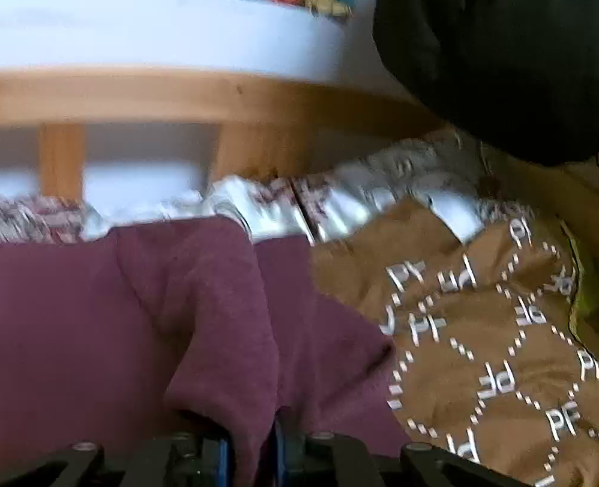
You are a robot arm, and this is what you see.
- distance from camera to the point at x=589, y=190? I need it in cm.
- 44.0 cm
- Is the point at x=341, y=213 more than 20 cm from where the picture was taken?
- yes
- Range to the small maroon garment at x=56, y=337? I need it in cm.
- 20.9 cm
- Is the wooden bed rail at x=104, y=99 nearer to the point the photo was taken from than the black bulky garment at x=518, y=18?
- no
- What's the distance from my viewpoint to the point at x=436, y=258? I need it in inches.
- 12.7 in
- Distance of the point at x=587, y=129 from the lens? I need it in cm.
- 28.8 cm
